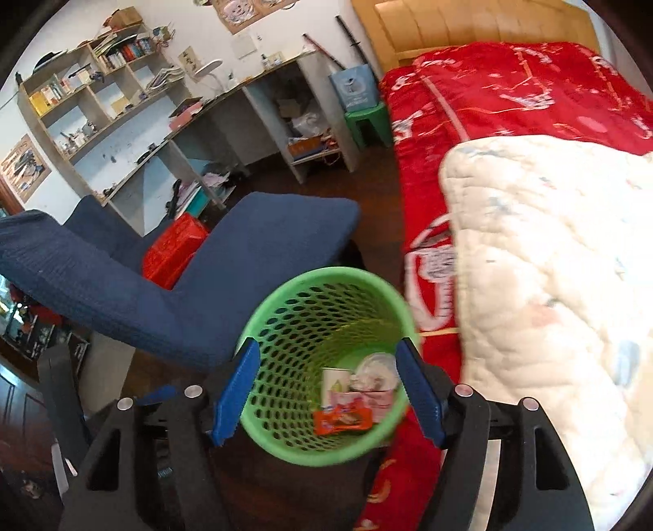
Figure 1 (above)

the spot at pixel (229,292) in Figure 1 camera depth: 47 centimeters
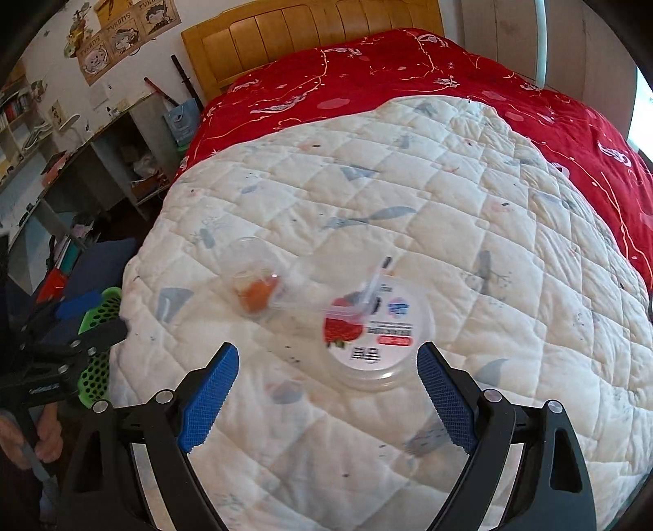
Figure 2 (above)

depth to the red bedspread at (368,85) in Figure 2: 64 centimeters
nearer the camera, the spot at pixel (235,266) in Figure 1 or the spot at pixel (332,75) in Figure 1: The spot at pixel (235,266) in Figure 1
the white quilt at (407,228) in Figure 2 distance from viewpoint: 24 centimeters
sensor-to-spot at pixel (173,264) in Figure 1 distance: 69 centimeters
